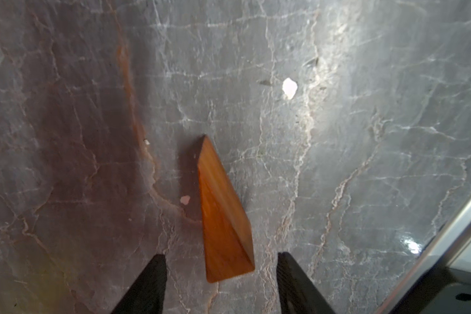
Input: How far do you have to raise or lower the gripper, in its own frame, to point straight at the orange wedge at column 222, row 217 in inches?
Output: up: 0.8
